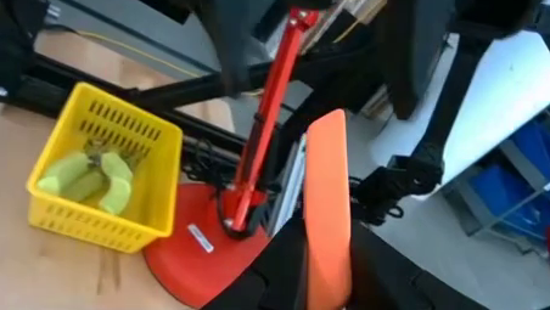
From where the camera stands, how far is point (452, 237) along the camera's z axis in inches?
137.76

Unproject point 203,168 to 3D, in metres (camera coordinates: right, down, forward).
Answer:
(-0.088, 0.017, 0.489)

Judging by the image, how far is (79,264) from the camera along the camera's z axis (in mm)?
331

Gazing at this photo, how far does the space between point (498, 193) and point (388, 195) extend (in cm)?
354.5

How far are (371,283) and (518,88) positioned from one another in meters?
3.311

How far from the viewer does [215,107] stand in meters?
0.631

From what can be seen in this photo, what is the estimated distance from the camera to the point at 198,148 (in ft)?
1.691

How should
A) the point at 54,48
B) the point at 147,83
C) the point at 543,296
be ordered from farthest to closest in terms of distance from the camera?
the point at 543,296
the point at 147,83
the point at 54,48

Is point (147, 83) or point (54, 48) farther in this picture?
point (147, 83)

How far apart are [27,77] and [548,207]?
434.2cm

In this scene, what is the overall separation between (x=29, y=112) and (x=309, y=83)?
303mm

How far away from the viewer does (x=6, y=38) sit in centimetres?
37.2

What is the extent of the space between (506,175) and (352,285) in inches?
165.36

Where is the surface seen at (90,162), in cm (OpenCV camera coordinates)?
(-16.8, 0.7, 36.2)

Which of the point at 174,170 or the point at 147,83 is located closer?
the point at 174,170

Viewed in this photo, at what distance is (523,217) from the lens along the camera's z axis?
3718 millimetres

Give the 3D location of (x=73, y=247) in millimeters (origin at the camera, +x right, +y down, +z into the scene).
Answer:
(-173, 80, 338)

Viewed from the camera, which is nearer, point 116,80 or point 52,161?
point 52,161

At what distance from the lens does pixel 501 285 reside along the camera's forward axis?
3462 millimetres

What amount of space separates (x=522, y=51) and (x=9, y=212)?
3204 mm

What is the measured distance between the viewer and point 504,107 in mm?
2933

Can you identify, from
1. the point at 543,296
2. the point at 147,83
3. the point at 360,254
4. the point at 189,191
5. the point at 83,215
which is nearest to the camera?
the point at 360,254

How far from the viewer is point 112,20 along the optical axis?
0.636 m
